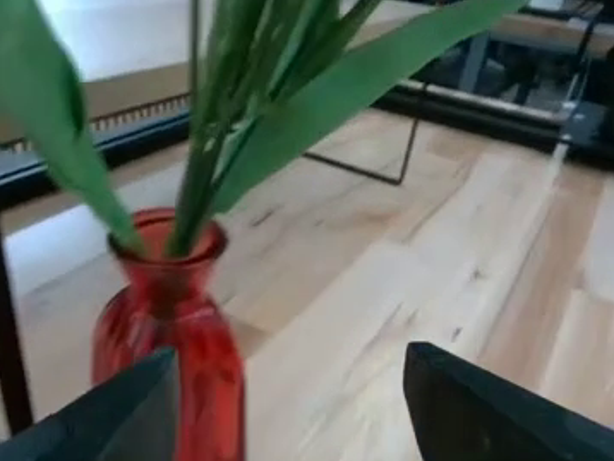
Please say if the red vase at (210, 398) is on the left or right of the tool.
Left
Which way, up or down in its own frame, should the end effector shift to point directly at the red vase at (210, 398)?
Down
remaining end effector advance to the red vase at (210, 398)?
65 millimetres
